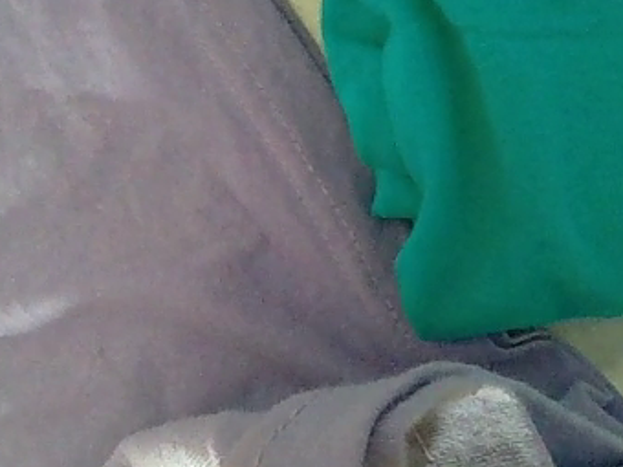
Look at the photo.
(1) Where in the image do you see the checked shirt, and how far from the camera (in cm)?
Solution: Checked shirt not visible
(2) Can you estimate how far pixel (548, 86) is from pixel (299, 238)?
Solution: About 7.8 centimeters
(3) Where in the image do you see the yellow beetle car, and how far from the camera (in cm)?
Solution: Not found
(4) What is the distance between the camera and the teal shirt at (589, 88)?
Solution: About 12.4 centimeters
